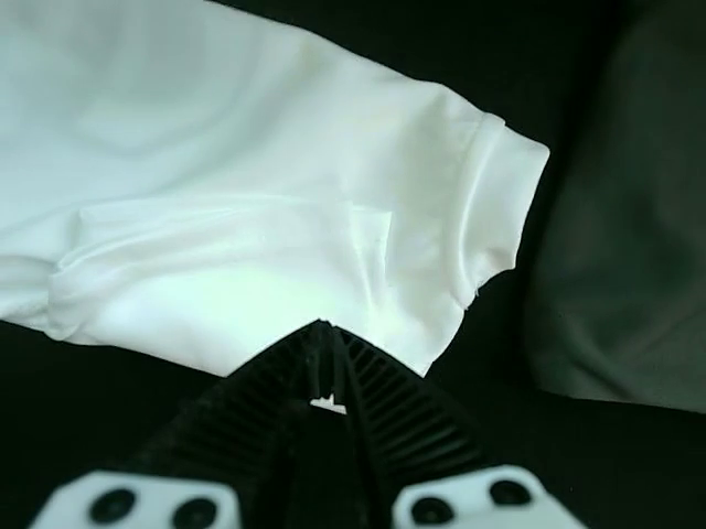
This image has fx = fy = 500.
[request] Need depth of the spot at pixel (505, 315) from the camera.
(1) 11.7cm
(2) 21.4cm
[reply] 2
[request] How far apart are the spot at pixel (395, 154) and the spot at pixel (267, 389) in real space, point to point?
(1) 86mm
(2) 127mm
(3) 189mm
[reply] 2
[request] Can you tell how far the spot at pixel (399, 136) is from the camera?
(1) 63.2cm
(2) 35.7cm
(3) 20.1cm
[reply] 3
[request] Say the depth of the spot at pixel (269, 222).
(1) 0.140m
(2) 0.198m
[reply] 2
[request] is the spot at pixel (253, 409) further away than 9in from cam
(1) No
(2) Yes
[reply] 1
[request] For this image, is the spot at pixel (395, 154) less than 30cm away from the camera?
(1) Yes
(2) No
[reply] 1
